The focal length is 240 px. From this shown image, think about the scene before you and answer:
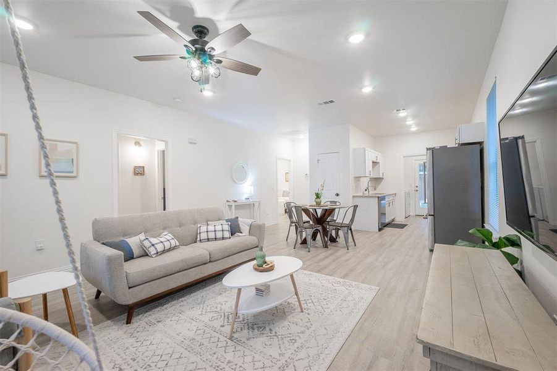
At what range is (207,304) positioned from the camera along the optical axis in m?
2.47

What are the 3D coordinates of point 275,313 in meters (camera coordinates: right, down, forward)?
(-0.03, 1.24, 2.31)

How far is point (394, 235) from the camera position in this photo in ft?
17.9

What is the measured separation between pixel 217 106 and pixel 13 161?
3044 mm

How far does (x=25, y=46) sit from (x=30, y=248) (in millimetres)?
2484

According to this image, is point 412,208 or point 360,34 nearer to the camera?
point 360,34

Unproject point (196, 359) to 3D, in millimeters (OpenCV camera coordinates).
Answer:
(-594, 1258, 1725)

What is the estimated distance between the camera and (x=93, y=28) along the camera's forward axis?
2.36m

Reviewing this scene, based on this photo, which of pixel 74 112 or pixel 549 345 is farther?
pixel 74 112

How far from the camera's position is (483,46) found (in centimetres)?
278

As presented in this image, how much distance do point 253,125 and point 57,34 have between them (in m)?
4.14

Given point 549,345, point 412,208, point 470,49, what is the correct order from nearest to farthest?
point 549,345 → point 470,49 → point 412,208

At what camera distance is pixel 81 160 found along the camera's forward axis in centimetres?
362

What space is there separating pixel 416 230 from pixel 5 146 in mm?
7603

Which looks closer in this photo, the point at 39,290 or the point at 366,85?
the point at 39,290

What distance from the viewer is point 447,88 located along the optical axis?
3.98 meters

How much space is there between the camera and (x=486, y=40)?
266 cm

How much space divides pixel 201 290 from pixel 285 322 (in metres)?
1.17

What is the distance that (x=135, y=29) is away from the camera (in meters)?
2.41

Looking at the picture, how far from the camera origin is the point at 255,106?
477cm

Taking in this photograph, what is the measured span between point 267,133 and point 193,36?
4681 millimetres

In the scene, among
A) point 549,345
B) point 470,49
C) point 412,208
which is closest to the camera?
point 549,345

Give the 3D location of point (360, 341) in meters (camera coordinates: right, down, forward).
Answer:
(0.64, 1.23, 1.88)
